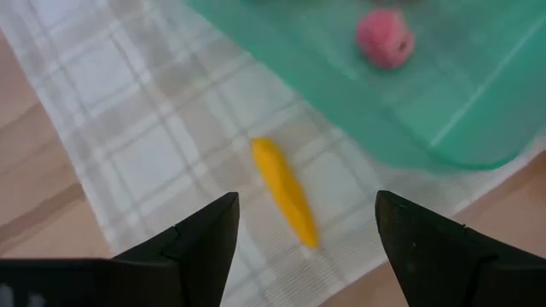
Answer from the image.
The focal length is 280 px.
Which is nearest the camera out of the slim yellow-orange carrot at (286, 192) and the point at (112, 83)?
Comparing how far the slim yellow-orange carrot at (286, 192) and the point at (112, 83) are from the camera, the nearer is the slim yellow-orange carrot at (286, 192).
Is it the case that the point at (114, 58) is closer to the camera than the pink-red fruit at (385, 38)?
No
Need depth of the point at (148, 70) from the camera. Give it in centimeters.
The point at (148, 70) has a depth from the camera of 17.5 cm.
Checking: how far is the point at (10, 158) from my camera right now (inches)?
The point at (10, 158) sits 6.4 in from the camera.
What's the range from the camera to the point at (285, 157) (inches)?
The camera sees the point at (285, 157) at a depth of 6.2 in.
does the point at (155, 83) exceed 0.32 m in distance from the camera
No
